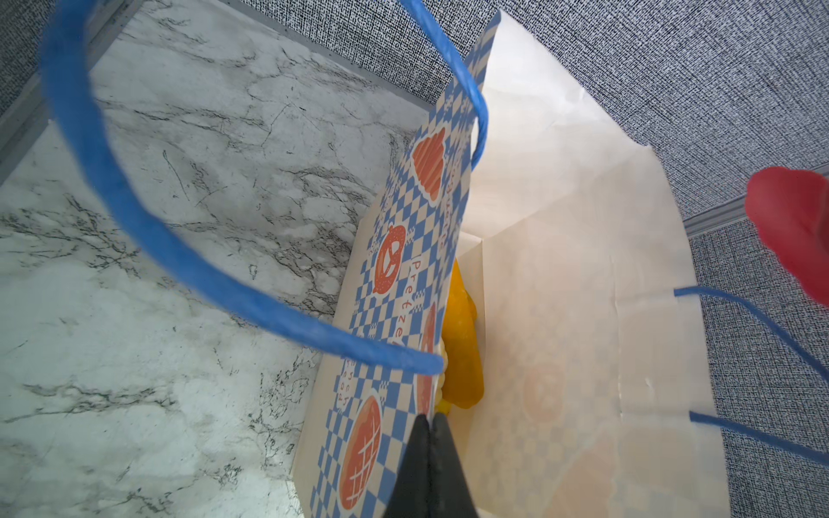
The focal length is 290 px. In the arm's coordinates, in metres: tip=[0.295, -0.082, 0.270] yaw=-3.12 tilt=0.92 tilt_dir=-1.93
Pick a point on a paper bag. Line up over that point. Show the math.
Paper bag: pixel (565, 213)
Where the gripper would land: (421, 430)
Error right in the picture ≈ 0.154 m
Error up in the picture ≈ 0.135 m
Picture right, in the arm's axes = (cos(yaw), sin(yaw)) = (cos(-3.12), sin(-3.12)) = (-1.000, -0.022)
Picture up, in the arm's axes = (-sin(yaw), cos(yaw)) = (0.022, -1.000)
Move = error right * picture right + error up * picture up = 0.154 * (-1.000, -0.022) + 0.135 * (0.022, -1.000) = (-0.151, -0.138) m
Goal = tip + move = (0.295, -0.082) + (-0.151, -0.138) = (0.144, -0.220) m
Length of the move = sqrt((-0.151)^2 + (-0.138)^2) = 0.205 m
Lined up before moving (within 0.02 m)? 0.205 >= 0.02, so no
